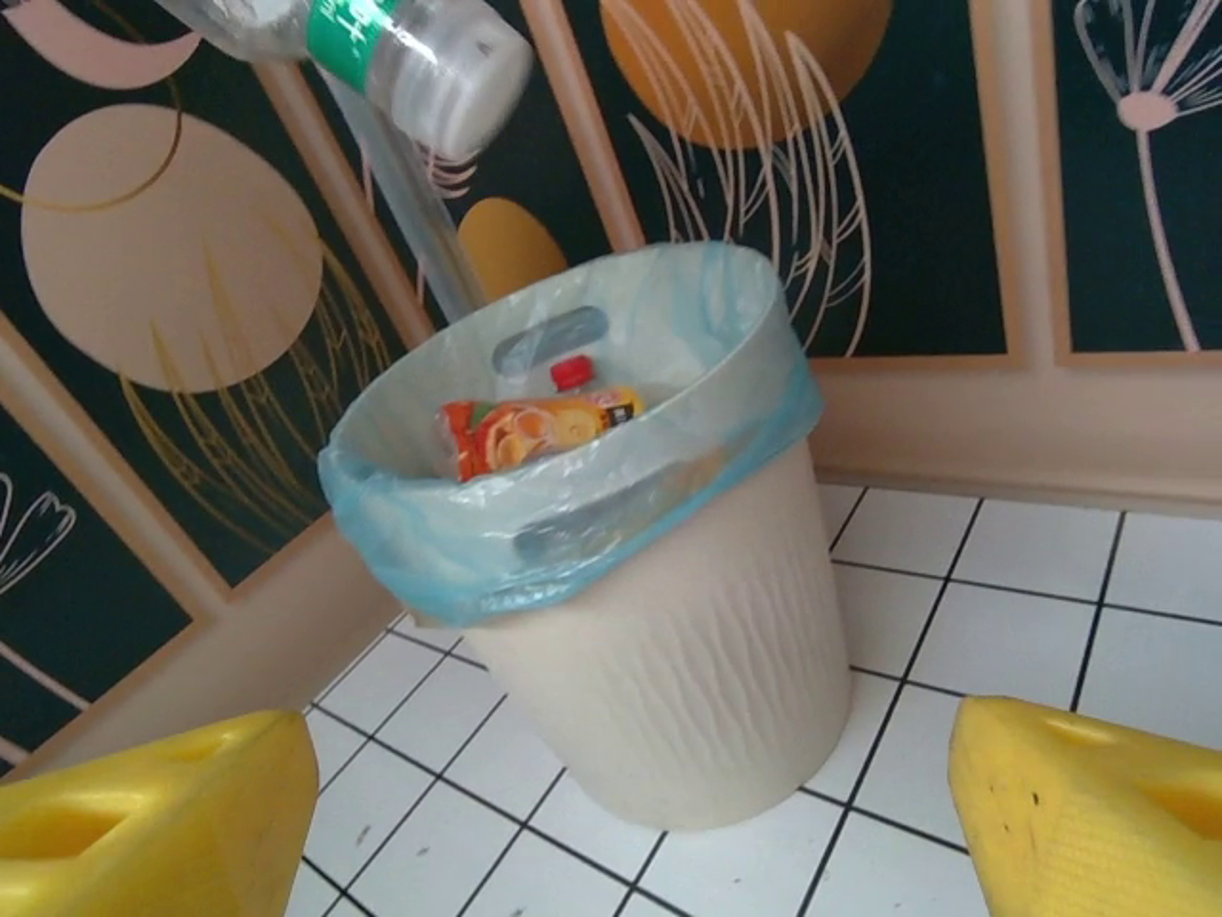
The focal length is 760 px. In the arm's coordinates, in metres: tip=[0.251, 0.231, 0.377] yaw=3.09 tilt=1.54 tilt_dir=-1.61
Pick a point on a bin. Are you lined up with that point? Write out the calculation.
Bin: at (669, 650)
Where the gripper would land if it went straight down: below the image
Offset right in the image ≈ -0.041 m
Offset up in the image ≈ 0.223 m
Image right, in the arm's axes = (cos(yaw), sin(yaw)) = (cos(3.09), sin(3.09)) = (-0.999, 0.052)
Image up, in the arm's axes = (-sin(yaw), cos(yaw)) = (-0.052, -0.999)
Move = offset right × image right + offset up × image up = -0.041 × (-0.999, 0.052) + 0.223 × (-0.052, -0.999) = (0.029, -0.225) m
Goal = tip + move = (0.251, 0.231) + (0.029, -0.225) = (0.280, 0.006) m
Length of the move = √(0.029² + (-0.225)²) = 0.227 m
Lined up (within 0.02 m)? 0.227 ≥ 0.02, so no
